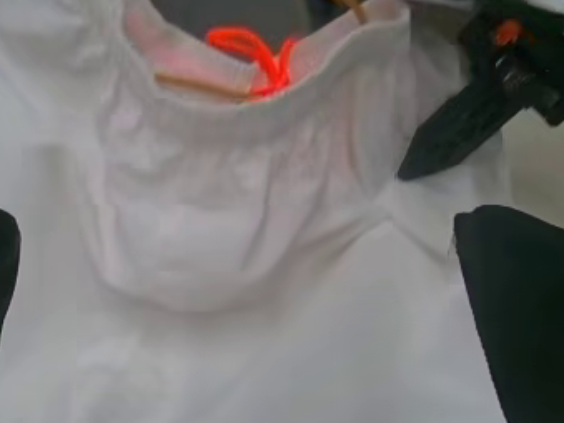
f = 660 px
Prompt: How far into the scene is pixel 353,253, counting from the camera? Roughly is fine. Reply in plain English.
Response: In this image, the depth of pixel 353,253 is roughly 0.34 metres.

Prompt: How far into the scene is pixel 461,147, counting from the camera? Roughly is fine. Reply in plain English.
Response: In this image, the depth of pixel 461,147 is roughly 0.34 metres.

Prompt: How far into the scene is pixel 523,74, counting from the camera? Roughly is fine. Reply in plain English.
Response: In this image, the depth of pixel 523,74 is roughly 0.31 metres.

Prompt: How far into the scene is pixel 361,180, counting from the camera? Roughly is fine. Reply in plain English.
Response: In this image, the depth of pixel 361,180 is roughly 0.34 metres.

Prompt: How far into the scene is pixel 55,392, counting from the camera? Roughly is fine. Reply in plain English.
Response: In this image, the depth of pixel 55,392 is roughly 0.33 metres.

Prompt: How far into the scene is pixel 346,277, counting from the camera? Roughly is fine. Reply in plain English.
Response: In this image, the depth of pixel 346,277 is roughly 0.34 metres.

